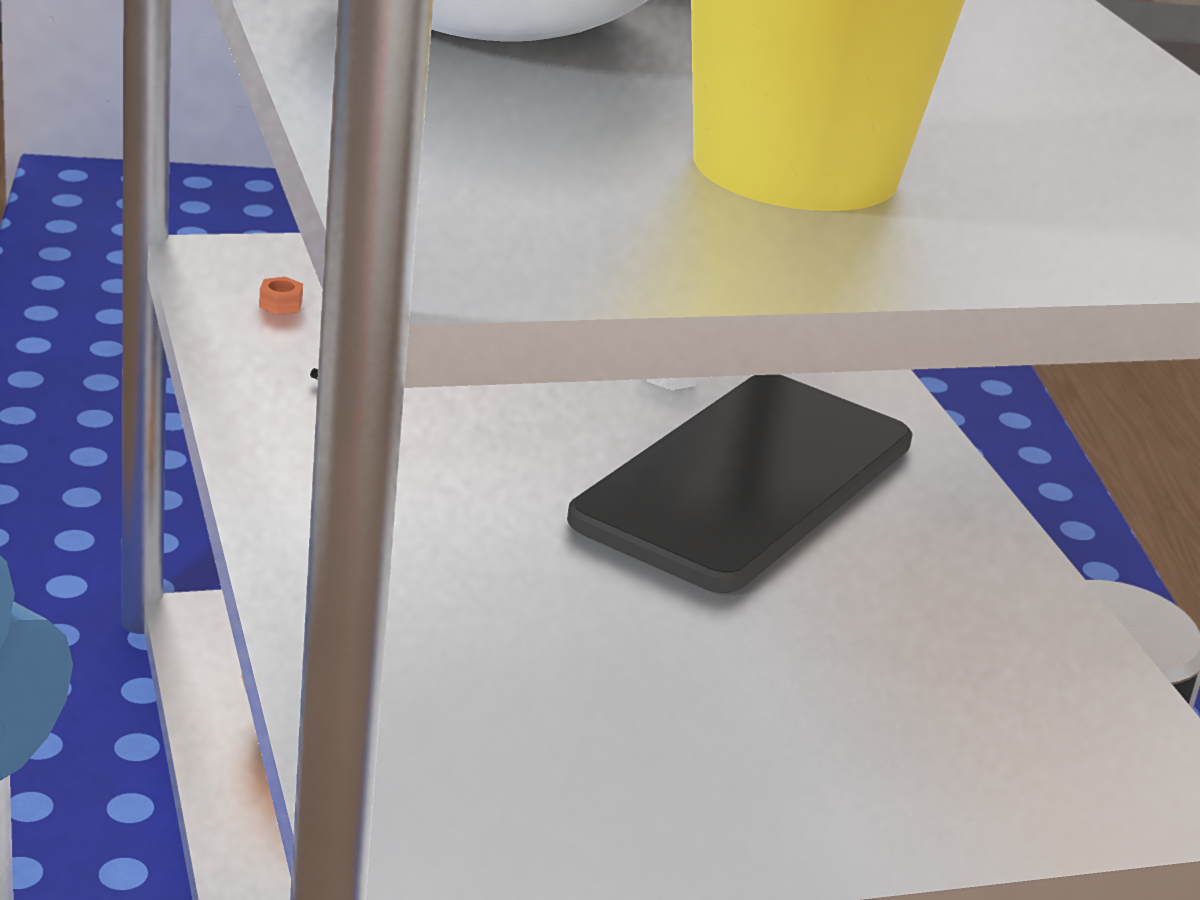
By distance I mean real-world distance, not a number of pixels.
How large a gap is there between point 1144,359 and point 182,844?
50.1 cm

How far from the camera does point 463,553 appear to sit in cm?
73.6

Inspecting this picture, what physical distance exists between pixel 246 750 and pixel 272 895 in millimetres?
91

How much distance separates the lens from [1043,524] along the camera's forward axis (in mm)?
1193

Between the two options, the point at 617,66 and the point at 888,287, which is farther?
the point at 617,66

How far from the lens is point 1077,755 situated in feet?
2.213

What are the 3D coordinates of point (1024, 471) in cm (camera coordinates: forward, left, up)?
(124.3, -24.1, -1.2)

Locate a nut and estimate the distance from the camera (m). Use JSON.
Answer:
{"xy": [281, 295], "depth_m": 0.870}

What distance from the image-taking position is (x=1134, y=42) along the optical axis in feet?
2.315

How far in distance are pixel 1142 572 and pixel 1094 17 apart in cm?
49.9

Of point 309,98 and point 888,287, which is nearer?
point 888,287

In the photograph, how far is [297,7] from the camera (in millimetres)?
645

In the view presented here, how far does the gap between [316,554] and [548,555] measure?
252 millimetres

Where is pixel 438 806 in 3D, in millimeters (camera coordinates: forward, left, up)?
(620, 46, -101)

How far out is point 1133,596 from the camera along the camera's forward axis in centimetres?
92.8

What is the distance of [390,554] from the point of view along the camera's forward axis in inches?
19.60

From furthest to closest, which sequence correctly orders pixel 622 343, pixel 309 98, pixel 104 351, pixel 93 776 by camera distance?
pixel 104 351 > pixel 93 776 > pixel 309 98 > pixel 622 343

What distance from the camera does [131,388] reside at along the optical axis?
950 millimetres
